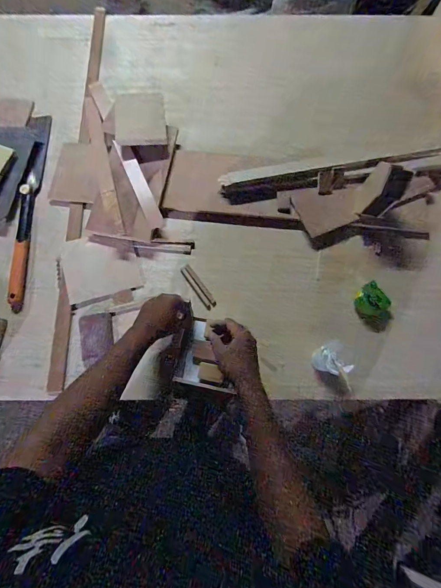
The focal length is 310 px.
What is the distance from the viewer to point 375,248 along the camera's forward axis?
2.410 ft

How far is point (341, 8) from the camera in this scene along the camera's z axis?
145.6 cm

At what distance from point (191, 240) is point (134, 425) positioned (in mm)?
441

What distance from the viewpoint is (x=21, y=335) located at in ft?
2.15

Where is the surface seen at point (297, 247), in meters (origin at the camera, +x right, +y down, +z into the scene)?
(0.191, -0.116, 0.777)

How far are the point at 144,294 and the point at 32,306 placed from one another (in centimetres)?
25.6

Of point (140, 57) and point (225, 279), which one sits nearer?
point (225, 279)

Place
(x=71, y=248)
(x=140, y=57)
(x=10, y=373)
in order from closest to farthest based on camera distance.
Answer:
(x=10, y=373) → (x=71, y=248) → (x=140, y=57)

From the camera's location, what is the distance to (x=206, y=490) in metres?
0.45

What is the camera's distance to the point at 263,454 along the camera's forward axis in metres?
0.46

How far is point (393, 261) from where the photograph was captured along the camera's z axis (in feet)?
2.37

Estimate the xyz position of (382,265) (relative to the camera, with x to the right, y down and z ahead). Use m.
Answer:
(0.372, -0.065, 0.730)

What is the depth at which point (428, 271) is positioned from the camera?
82.2 centimetres

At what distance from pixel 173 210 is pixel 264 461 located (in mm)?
570

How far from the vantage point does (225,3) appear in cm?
154.6

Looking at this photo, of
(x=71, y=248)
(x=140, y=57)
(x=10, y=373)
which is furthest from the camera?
(x=140, y=57)

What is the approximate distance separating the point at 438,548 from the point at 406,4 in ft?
7.16

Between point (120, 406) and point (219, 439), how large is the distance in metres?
0.17

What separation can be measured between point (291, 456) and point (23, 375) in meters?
0.56

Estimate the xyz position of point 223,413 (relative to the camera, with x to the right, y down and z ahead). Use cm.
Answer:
(0.3, 19.6, 50.5)

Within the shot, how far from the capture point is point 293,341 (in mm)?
727

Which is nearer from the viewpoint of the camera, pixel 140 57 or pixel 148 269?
pixel 148 269
